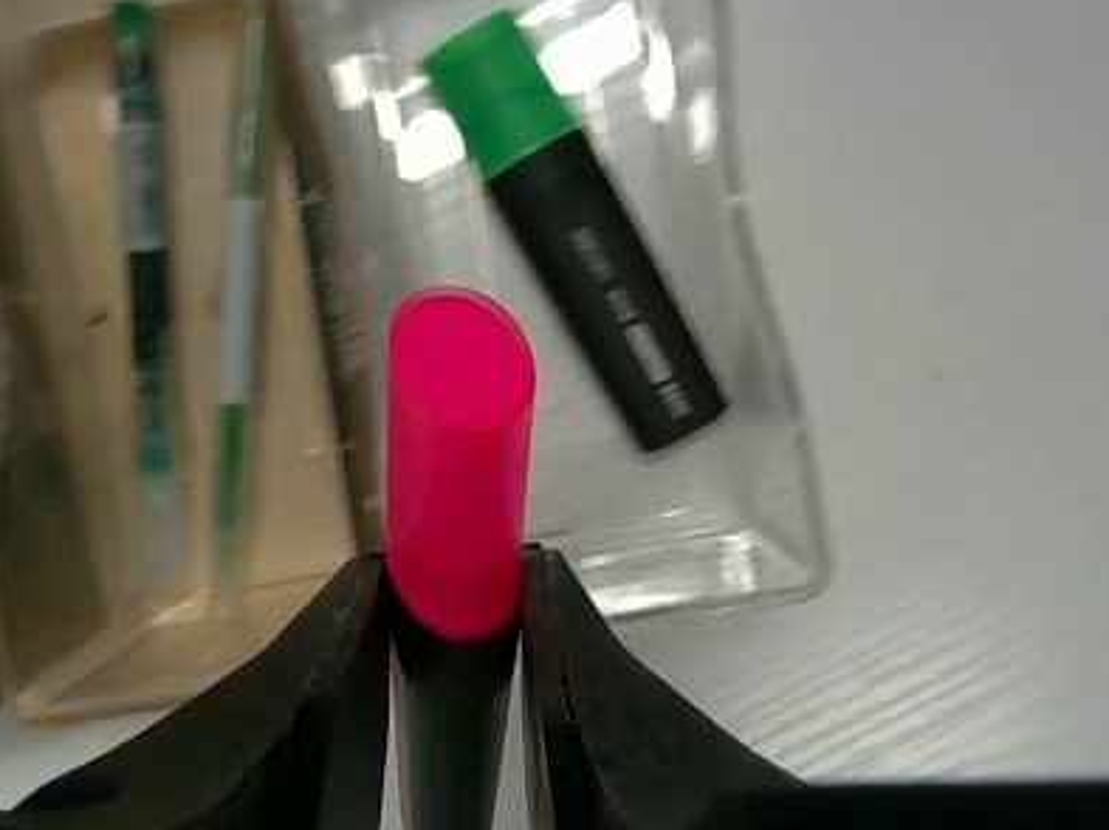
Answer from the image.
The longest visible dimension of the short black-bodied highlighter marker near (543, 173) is 0.10 m.
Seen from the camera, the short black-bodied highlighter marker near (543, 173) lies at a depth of 0.25 m.
